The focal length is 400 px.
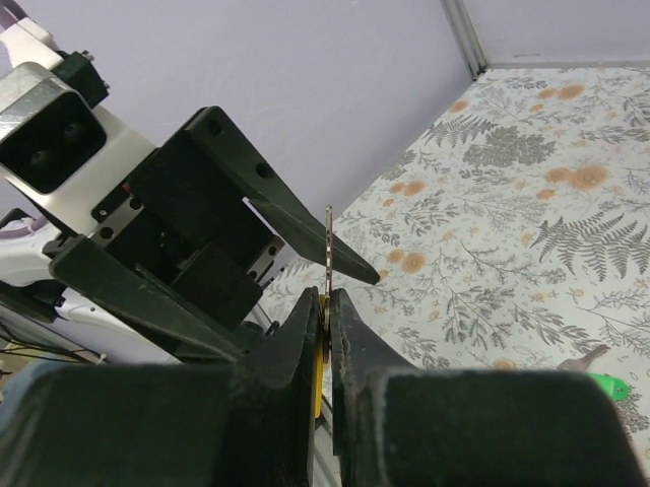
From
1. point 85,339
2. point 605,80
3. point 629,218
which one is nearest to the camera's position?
point 629,218

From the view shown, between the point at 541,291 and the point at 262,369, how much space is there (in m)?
0.48

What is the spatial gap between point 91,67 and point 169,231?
8.3 centimetres

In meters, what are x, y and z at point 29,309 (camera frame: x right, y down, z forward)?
(-0.379, 0.079, 0.499)

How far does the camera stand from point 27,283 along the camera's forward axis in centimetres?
47.3

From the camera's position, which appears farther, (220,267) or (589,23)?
(589,23)

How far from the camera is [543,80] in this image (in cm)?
72.6

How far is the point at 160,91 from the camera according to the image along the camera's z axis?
656mm

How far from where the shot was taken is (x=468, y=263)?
1.830 ft

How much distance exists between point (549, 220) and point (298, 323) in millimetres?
523

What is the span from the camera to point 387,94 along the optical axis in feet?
2.78

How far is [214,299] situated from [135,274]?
4.9cm

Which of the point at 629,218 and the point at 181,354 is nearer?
the point at 181,354

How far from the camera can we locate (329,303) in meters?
0.13

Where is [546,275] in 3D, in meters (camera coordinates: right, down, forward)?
(0.265, 0.033, 0.480)

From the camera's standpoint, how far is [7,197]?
60.4 cm

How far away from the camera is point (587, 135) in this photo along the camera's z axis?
1.922 ft
